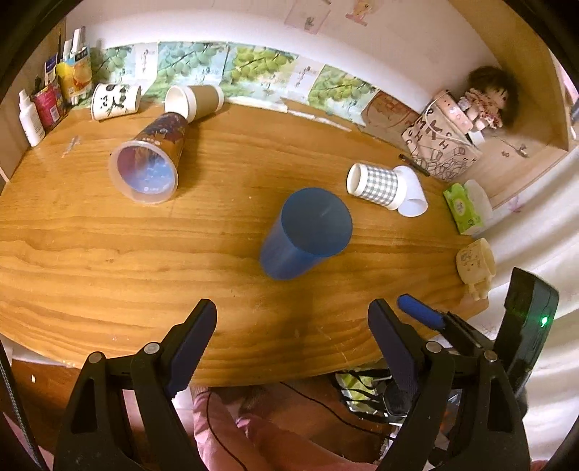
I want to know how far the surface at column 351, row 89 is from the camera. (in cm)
43.1 centimeters

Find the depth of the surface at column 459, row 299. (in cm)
36.9 centimeters

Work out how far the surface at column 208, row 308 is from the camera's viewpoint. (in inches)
4.1 inches

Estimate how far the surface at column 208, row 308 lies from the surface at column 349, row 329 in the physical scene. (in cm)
20.9 centimeters

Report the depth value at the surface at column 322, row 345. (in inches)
9.5 inches

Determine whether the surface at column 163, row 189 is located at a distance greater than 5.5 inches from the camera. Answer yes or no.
yes

